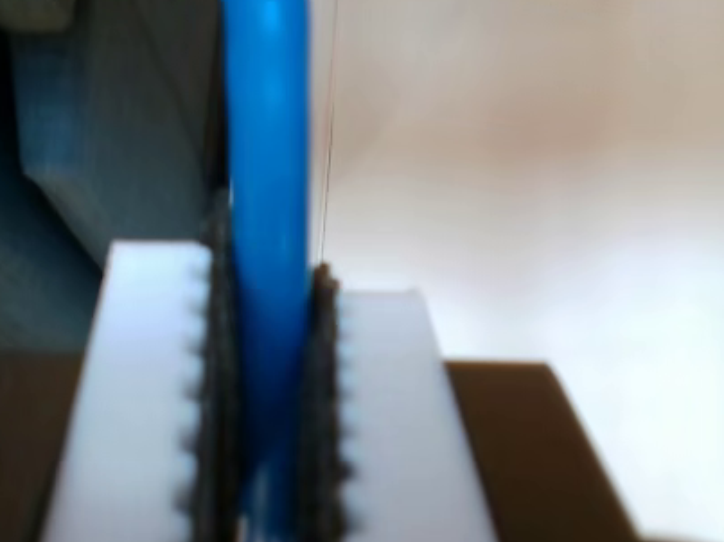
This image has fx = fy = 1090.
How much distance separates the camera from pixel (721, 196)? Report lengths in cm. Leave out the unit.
187.0
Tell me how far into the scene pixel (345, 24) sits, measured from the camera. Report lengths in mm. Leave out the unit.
2114
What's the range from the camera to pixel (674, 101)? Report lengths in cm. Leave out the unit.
195.3
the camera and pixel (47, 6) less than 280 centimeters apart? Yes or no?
yes
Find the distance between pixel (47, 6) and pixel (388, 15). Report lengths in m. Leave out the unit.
1.029
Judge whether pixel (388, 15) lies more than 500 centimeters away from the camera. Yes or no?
no
